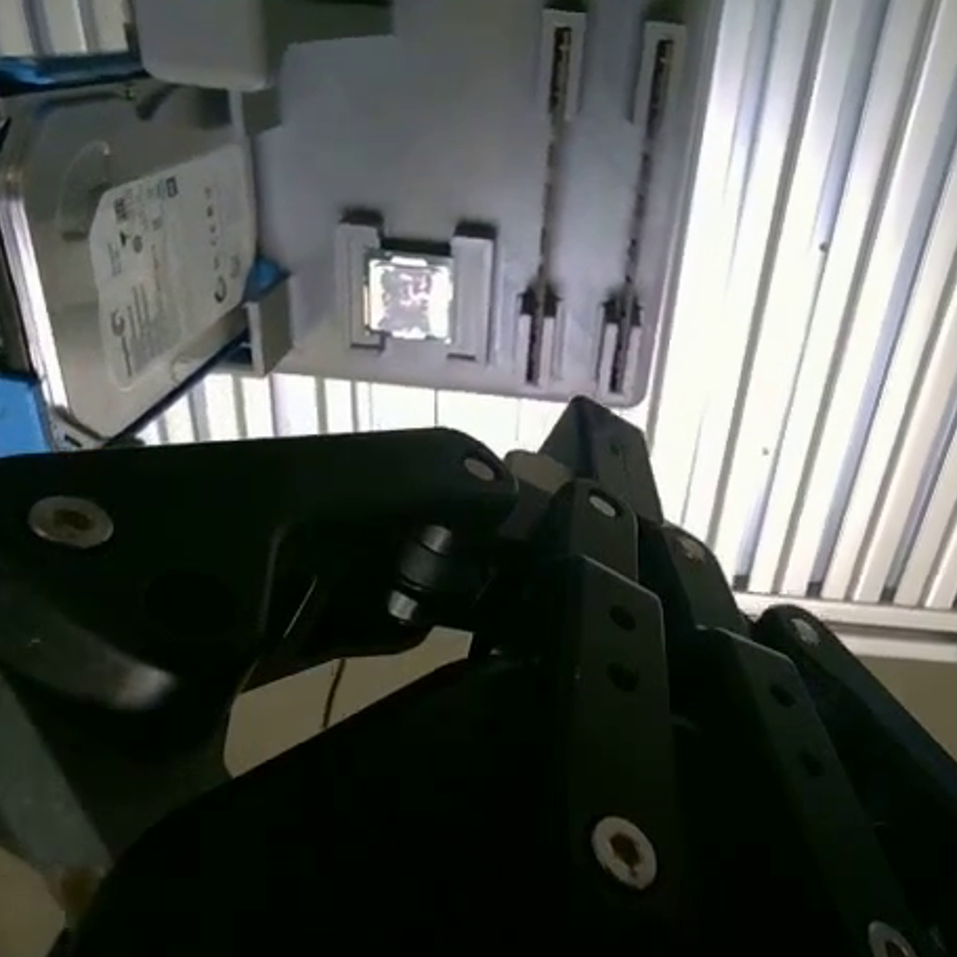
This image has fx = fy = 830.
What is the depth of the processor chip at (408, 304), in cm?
34.6
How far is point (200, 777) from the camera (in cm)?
6.9
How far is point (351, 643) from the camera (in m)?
0.100
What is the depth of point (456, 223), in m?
0.340
